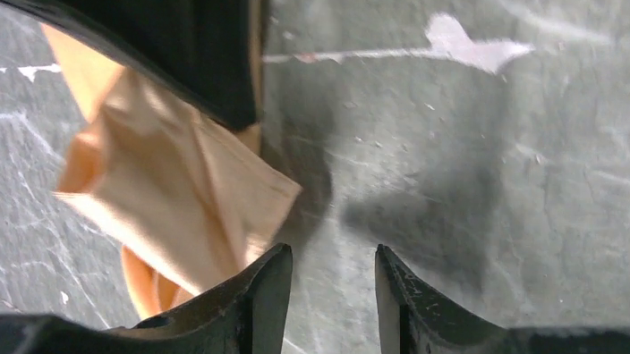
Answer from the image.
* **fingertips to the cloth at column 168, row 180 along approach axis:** 11 mm
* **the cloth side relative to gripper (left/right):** Left
